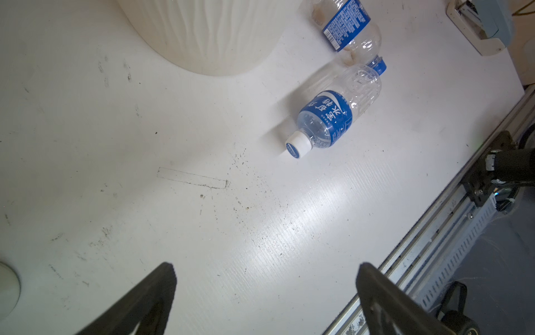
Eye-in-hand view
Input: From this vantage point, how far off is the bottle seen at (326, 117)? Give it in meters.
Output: around 0.233m
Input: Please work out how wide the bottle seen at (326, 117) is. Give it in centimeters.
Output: around 5.8cm
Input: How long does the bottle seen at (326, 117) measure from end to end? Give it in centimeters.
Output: around 16.2cm
